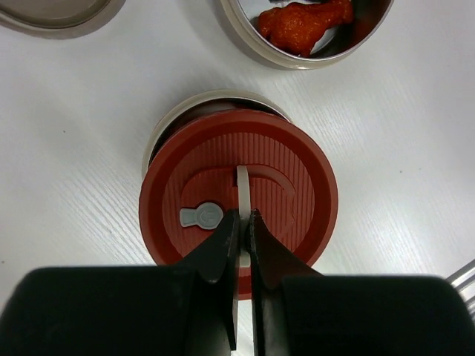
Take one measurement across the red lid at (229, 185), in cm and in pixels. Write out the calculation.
Real size ≈ 10.6 cm
Edge pixels: (142, 185), (336, 187)
Apparent size = √((336 - 142)² + (187 - 185)²) = 194 px
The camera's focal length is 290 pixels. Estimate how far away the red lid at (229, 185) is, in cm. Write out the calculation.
Distance from the camera = focal length × real size / apparent size = 290 × 10.6 / 194 = 15.8 cm
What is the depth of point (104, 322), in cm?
3.1
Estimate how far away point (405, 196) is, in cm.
28.5
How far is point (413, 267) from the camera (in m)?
0.316
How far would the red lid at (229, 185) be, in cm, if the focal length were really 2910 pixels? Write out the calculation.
Distance from the camera = focal length × real size / apparent size = 2910 × 10.6 / 194 = 159.0 cm
